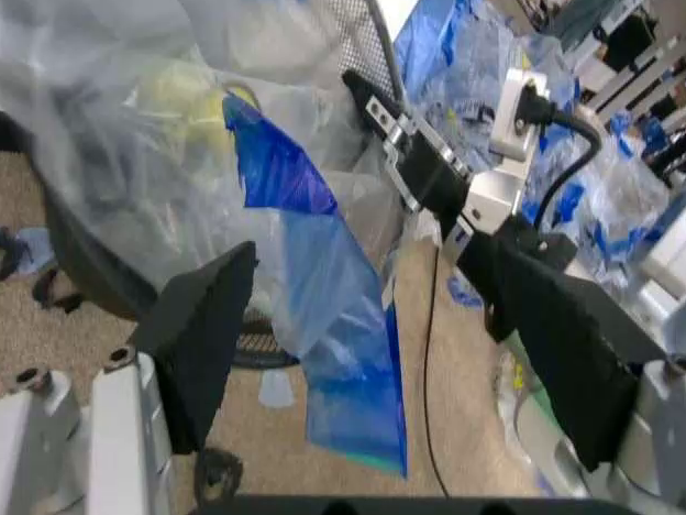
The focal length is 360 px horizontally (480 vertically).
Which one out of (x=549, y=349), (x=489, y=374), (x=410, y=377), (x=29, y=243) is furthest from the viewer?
(x=489, y=374)

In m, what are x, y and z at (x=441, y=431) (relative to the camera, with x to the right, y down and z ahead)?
(0.197, 0.261, 0.707)

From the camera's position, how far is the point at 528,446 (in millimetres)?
813

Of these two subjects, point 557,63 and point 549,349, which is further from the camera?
point 557,63

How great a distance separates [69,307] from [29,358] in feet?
0.186

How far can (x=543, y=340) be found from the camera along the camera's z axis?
0.106m

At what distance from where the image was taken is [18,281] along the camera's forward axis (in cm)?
42.5

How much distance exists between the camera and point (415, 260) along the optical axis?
898 mm

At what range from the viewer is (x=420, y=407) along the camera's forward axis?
0.701 metres

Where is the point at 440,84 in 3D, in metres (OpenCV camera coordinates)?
(0.263, -0.348, 0.958)

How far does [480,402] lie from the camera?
2.655 feet

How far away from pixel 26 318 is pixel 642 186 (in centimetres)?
124.8

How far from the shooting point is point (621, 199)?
922 mm

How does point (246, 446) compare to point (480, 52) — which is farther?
point (480, 52)

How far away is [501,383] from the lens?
850 mm

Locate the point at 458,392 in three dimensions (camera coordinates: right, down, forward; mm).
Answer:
(257, 223, 781)

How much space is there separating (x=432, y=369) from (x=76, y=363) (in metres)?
0.625

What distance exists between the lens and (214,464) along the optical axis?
1.514 feet

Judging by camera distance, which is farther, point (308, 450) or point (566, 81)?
point (566, 81)

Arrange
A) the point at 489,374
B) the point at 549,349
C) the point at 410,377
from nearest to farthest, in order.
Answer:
1. the point at 549,349
2. the point at 410,377
3. the point at 489,374

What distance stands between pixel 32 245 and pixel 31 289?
0.045m

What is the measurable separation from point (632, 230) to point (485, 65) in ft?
1.622
